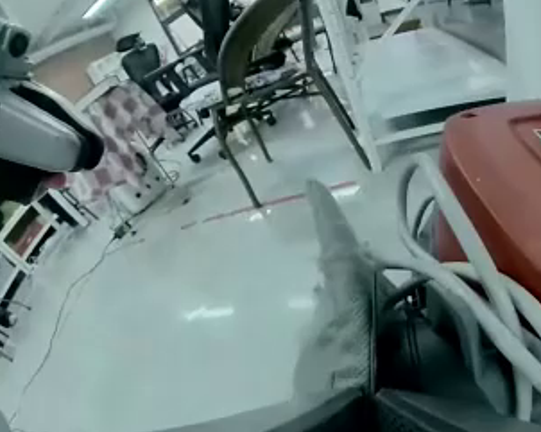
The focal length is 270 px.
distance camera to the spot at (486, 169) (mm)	99
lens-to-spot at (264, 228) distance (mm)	959
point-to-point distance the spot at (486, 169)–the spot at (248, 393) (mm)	632
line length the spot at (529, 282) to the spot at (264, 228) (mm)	905
